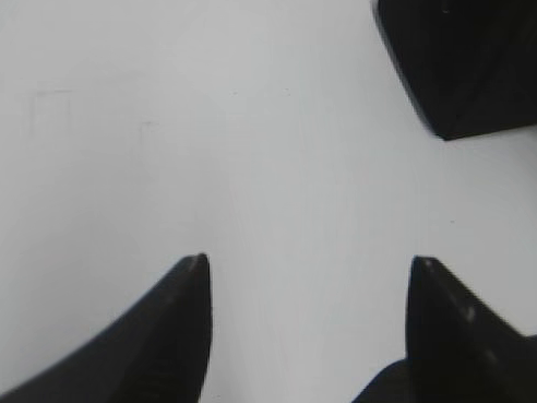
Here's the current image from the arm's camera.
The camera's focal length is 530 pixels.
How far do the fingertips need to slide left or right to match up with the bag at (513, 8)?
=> Close to 5.2 inches to the right.
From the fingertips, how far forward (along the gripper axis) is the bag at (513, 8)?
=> 10.1 inches or so.
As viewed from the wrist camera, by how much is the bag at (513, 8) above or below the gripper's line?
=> You need 1.5 inches up.
